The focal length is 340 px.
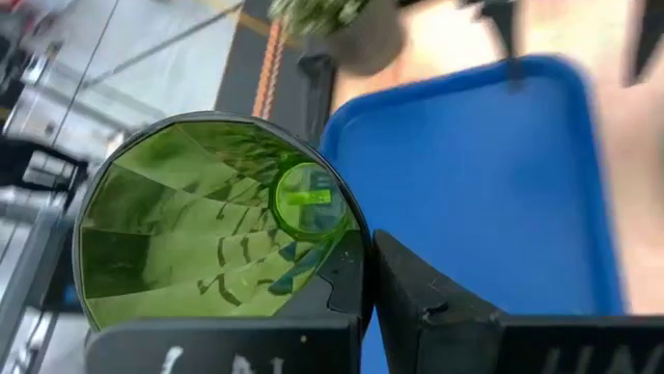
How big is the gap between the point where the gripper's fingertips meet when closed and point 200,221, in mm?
75

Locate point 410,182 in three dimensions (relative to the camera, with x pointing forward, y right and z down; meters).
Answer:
(0.458, 0.103, -0.010)

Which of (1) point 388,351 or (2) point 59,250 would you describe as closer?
(1) point 388,351

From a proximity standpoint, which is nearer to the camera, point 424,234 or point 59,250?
point 424,234

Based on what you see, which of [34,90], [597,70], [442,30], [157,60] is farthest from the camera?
[157,60]

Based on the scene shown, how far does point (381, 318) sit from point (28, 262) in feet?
8.12

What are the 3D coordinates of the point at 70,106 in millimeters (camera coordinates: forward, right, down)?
(2760, -2197, -693)

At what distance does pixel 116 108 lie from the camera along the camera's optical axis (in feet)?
10.99

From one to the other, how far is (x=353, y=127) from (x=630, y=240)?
1.213 ft

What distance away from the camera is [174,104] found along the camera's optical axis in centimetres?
274.8

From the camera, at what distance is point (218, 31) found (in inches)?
110.50

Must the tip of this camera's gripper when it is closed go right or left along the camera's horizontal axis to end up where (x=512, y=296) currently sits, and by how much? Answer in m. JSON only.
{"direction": "right", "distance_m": 0.175}

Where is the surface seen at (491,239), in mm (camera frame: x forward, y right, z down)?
(378, 177, 56)

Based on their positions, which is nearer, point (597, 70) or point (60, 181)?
point (597, 70)

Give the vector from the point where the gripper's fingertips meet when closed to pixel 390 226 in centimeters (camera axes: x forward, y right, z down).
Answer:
(34.0, 6.5, 3.0)

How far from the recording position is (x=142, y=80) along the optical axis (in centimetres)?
328.1

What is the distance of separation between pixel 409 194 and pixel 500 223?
11.9 centimetres

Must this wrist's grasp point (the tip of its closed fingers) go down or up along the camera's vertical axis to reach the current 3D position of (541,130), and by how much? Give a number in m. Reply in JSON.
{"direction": "up", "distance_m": 0.089}

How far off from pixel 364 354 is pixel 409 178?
0.23m

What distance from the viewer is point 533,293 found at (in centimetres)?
33.9

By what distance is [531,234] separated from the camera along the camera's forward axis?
0.36 meters

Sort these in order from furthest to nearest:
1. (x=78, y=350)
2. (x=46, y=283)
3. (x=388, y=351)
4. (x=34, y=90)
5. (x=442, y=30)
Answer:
(x=34, y=90) → (x=78, y=350) → (x=46, y=283) → (x=442, y=30) → (x=388, y=351)

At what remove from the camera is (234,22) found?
8.934 ft

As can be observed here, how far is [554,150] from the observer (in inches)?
14.79

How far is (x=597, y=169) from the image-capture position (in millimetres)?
343

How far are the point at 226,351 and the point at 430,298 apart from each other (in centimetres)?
4.0

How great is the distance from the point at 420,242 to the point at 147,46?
4.09 m
